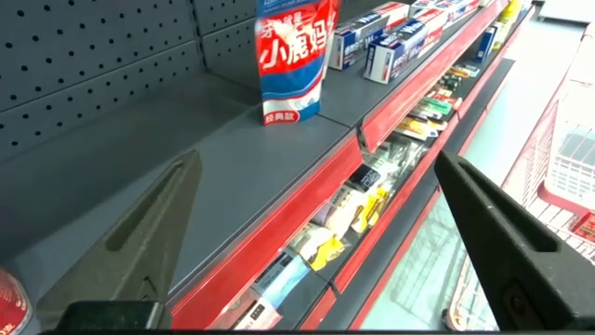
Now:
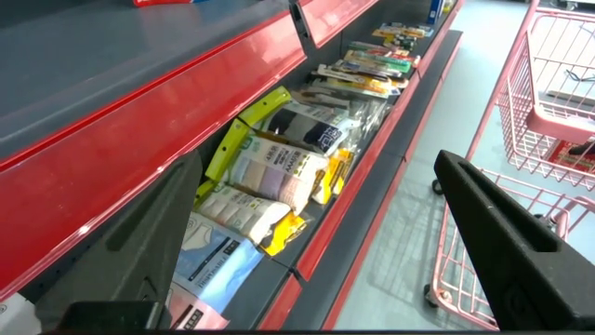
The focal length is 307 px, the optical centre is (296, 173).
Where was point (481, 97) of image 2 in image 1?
[525, 131]
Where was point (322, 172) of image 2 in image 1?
[361, 207]
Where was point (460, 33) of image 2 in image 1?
[512, 62]
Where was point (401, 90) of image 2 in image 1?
[439, 132]
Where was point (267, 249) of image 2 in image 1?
[312, 265]
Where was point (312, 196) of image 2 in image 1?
[351, 225]
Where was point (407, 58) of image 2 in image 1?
[449, 99]
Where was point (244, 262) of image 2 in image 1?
[295, 273]
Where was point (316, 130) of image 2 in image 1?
[360, 172]
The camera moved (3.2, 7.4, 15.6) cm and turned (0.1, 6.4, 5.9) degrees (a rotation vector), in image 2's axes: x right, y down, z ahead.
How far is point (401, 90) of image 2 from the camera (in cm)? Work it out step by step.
Same point in image 1: (439, 132)
Lens distortion: small
Corrected for the turn = (439, 132) rotated by (-0.1, -6.4, -5.9) degrees = (395, 122)
Shift in y = 122 − 90 = 32 px
Pixels from centre = 122 − 173 = -51 px
Depth = (focal length × move down − pixels from centre × move ahead) / shift = (307 × 7.4 − (-51) × 15.6) / 32 = (2271.8 − (-795.6)) / 32 = 3067.4 / 32 = 95.9 cm
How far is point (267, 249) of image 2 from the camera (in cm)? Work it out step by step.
Same point in image 1: (312, 265)
Lens distortion: small
Corrected for the turn = (312, 265) rotated by (-0.1, -6.4, -5.9) degrees = (287, 265)
Shift in x = 287 − 267 = 20 px
Pixels from centre = 287 − 296 = -9 px
Depth = (focal length × move right − pixels from centre × move ahead) / shift = (307 × 3.2 − (-9) × 15.6) / 20 = (982.4 − (-140.4)) / 20 = 1122.8 / 20 = 56.1 cm
